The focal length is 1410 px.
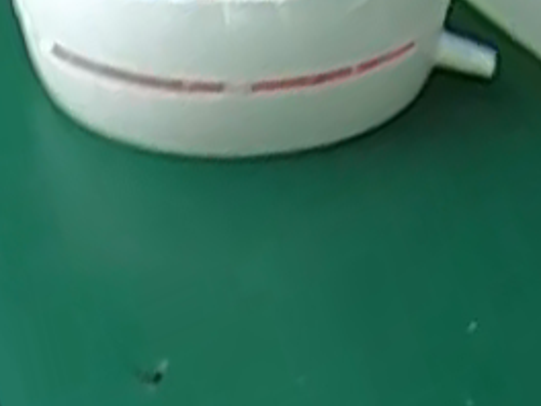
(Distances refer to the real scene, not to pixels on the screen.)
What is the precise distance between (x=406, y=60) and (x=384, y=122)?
28mm

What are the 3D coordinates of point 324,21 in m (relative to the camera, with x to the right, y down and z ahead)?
(0.018, -0.062, 0.480)

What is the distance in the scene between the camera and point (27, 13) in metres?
0.50

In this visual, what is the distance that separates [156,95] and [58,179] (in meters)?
0.12

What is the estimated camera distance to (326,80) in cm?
48.7

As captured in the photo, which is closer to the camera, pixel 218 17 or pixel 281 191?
pixel 218 17

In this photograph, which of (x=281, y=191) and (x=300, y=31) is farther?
(x=281, y=191)

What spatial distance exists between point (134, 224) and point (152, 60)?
0.10m

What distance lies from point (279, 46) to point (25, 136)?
134 mm

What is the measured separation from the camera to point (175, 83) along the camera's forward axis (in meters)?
0.46

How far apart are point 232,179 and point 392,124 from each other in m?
0.06

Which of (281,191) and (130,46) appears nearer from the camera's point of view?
(130,46)

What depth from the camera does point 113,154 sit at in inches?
20.80

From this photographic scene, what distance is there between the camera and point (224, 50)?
18.52 inches

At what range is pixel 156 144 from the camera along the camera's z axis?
50.0 cm

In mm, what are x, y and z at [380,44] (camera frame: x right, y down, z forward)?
(39, -56, 498)

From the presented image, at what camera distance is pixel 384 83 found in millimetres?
507

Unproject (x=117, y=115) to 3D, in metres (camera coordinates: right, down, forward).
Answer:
(-0.053, -0.030, 0.494)

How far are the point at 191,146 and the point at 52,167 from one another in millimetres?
98

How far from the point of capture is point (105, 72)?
483 millimetres

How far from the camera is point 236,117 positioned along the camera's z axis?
0.48 metres
